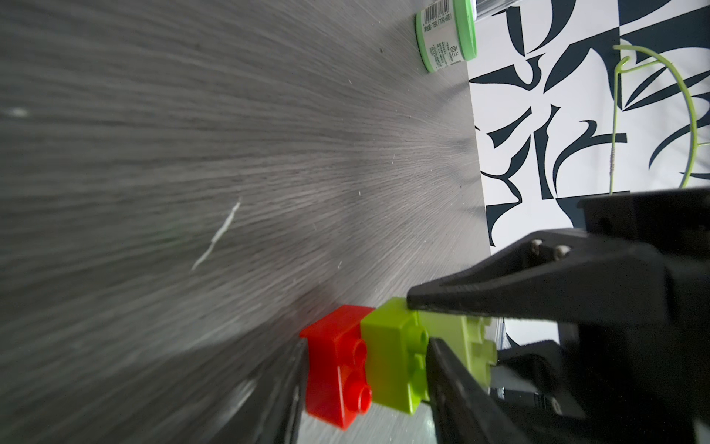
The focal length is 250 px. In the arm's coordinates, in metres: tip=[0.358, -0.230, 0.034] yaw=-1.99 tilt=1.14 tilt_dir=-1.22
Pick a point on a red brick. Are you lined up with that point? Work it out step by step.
Red brick: at (337, 377)
Going straight down, the gripper lands at: (359, 355)
Offset right in the image ≈ -0.012 m
Offset up in the image ≈ -0.004 m
Image right, in the arm's axes = (cos(yaw), sin(yaw)) = (cos(-1.99), sin(-1.99)) = (-0.407, -0.913)
Image up, in the arm's axes = (-sin(yaw), cos(yaw)) = (0.913, -0.407)
Move = offset right × image right + offset up × image up = -0.012 × (-0.407, -0.913) + (-0.004) × (0.913, -0.407) = (0.001, 0.013) m
Target = tip + move = (0.358, -0.230) + (0.001, 0.013) = (0.359, -0.217) m
Length of the move = √(0.001² + 0.013²) = 0.013 m
Lined up (within 0.02 m)? 0.013 < 0.02, so yes
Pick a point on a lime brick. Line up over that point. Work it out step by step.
Lime brick: at (395, 365)
Going straight down, the gripper lands at: (359, 355)
Offset right in the image ≈ 0.002 m
Offset up in the image ≈ -0.002 m
Image right, in the arm's axes = (cos(yaw), sin(yaw)) = (cos(-1.99), sin(-1.99)) = (-0.407, -0.913)
Image up, in the arm's axes = (-sin(yaw), cos(yaw)) = (0.913, -0.407)
Move = offset right × image right + offset up × image up = 0.002 × (-0.407, -0.913) + (-0.002) × (0.913, -0.407) = (-0.003, -0.001) m
Target = tip + move = (0.358, -0.230) + (-0.003, -0.001) = (0.355, -0.231) m
Length of the move = √((-0.003)² + (-0.001)²) = 0.003 m
Lined up before the move (within 0.02 m)? 0.003 < 0.02, so yes
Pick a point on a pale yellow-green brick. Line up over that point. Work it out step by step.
Pale yellow-green brick: at (466, 337)
Going straight down, the gripper lands at: (359, 355)
Offset right in the image ≈ 0.018 m
Offset up in the image ≈ 0.007 m
Image right, in the arm's axes = (cos(yaw), sin(yaw)) = (cos(-1.99), sin(-1.99)) = (-0.407, -0.913)
Image up, in the arm's axes = (-sin(yaw), cos(yaw)) = (0.913, -0.407)
Move = offset right × image right + offset up × image up = 0.018 × (-0.407, -0.913) + 0.007 × (0.913, -0.407) = (-0.001, -0.019) m
Target = tip + move = (0.358, -0.230) + (-0.001, -0.019) = (0.357, -0.249) m
Length of the move = √((-0.001)² + (-0.019)²) = 0.019 m
Lined up before the move (within 0.02 m)? 0.019 < 0.02, so yes
